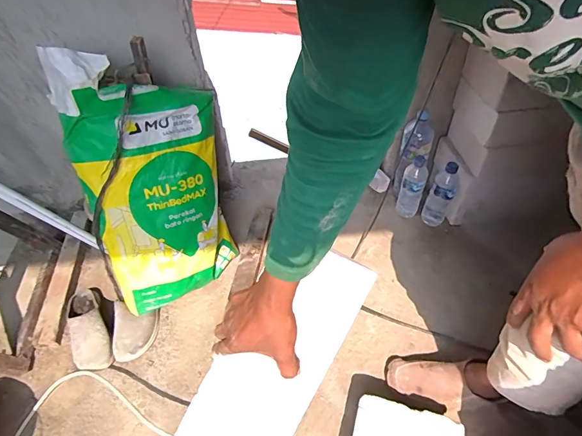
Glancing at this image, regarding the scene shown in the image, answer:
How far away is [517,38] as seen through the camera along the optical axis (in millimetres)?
223

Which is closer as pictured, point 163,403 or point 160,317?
point 163,403

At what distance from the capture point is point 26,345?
97.4cm

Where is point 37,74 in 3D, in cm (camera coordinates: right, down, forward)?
(-70.7, -40.1, 102.5)

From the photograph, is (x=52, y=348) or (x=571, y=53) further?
(x=52, y=348)

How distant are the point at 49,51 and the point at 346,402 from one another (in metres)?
0.987

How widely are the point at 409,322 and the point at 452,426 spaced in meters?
0.284

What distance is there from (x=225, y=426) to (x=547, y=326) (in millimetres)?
482

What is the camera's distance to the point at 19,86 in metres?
0.981

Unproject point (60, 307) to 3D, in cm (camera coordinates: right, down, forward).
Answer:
(-65.7, 25.5, 106.0)

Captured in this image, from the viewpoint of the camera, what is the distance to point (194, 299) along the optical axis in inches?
42.67

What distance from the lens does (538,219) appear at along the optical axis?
1.170 meters

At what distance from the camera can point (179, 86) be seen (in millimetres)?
890

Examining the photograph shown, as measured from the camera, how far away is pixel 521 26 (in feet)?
0.694

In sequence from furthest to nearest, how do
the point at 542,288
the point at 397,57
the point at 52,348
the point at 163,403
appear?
the point at 52,348 > the point at 163,403 > the point at 542,288 > the point at 397,57

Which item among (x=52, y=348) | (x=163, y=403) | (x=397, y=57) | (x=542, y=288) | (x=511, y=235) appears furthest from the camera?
(x=511, y=235)

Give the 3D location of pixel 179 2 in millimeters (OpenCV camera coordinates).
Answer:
(-265, -511, 875)

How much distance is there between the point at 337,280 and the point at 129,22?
28.30 inches

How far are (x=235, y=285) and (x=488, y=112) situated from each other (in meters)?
0.793

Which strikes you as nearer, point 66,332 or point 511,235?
point 66,332

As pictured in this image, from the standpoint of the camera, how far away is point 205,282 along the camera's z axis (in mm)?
1070

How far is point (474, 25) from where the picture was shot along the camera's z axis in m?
0.231

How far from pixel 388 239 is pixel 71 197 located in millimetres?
1124
